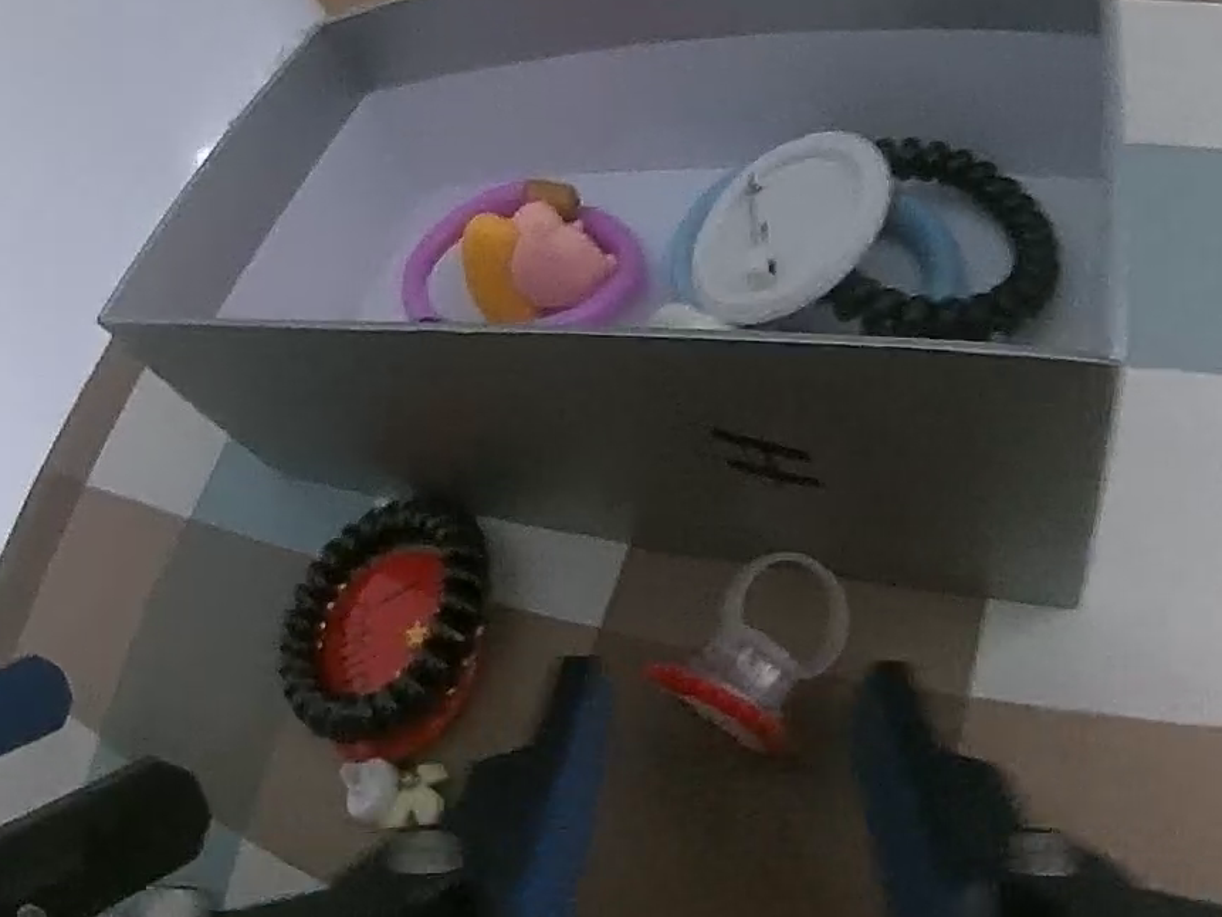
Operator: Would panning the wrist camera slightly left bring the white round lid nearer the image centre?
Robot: no
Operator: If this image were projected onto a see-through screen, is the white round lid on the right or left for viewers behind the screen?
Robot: left
